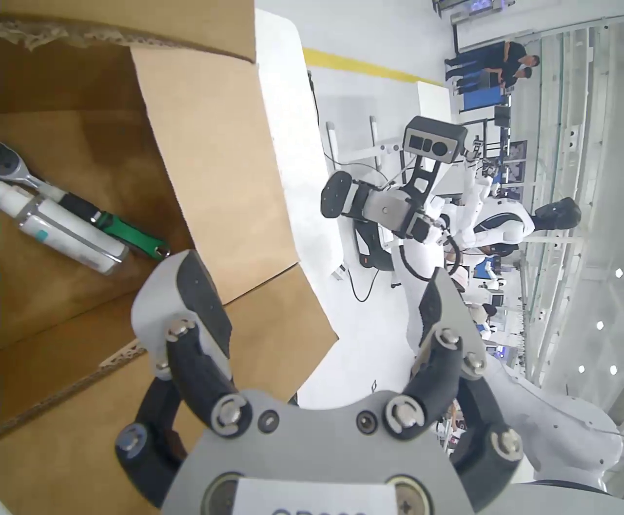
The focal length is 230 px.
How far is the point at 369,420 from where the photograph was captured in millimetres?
58

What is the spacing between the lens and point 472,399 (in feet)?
0.23

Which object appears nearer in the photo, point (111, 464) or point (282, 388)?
point (111, 464)

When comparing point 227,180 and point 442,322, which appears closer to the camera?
point 442,322

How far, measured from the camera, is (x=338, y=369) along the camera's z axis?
2.17 metres

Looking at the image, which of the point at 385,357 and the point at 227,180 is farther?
the point at 385,357

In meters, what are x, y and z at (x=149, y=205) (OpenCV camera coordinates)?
(-0.223, -0.069, 0.299)

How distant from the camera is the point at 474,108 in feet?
14.93

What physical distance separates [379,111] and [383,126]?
0.452 feet

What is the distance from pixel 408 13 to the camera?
2.71 m

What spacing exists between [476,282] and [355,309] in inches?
141.79

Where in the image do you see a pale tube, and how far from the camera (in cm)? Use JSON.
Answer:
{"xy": [63, 229], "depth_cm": 21.1}

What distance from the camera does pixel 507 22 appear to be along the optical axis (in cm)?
384.4

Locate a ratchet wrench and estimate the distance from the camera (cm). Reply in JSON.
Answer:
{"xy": [122, 233], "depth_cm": 26.2}

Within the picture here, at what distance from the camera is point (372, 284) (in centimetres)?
248.7

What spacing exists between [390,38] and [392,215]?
10.452ft

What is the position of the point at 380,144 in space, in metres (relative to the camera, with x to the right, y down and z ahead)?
(0.597, -1.097, 2.235)

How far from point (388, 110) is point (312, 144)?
231.7 centimetres

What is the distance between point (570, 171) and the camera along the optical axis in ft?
14.10
